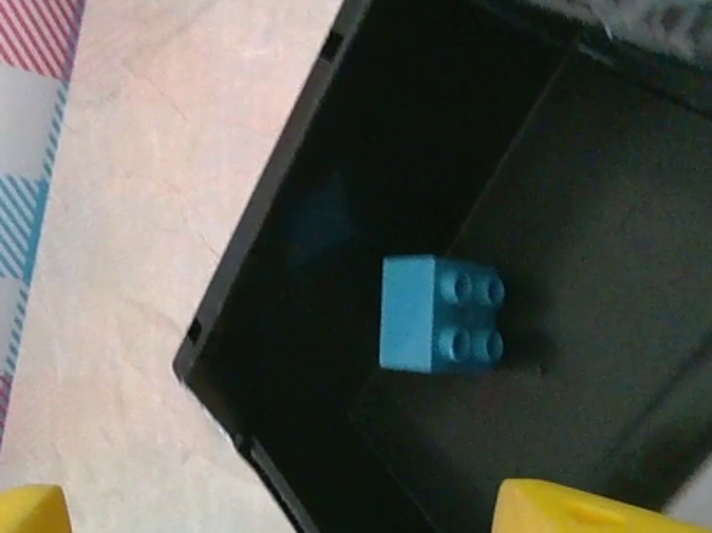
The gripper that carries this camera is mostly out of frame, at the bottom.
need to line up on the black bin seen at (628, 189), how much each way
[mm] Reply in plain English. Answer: Move 96 mm right and 8 mm up.
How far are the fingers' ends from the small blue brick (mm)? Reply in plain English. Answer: Approximately 112 mm.
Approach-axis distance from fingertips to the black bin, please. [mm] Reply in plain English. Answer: The black bin is 107 mm ahead.
